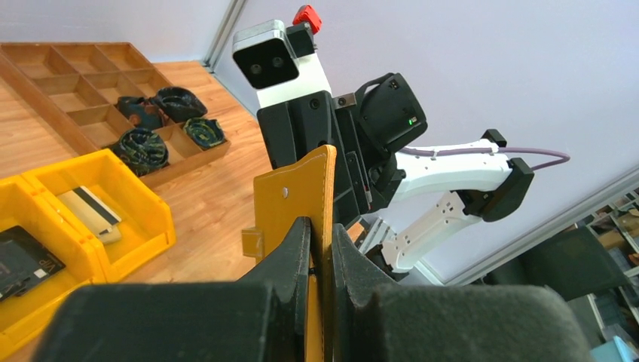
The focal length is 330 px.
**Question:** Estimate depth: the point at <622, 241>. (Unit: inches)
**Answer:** 186.8in

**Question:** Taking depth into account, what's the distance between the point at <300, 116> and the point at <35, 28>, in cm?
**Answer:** 66.4cm

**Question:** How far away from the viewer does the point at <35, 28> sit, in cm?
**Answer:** 58.8cm

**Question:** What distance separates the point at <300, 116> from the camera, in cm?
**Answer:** 23.6cm

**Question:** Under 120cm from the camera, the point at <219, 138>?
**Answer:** Yes

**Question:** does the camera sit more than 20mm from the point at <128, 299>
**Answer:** Yes

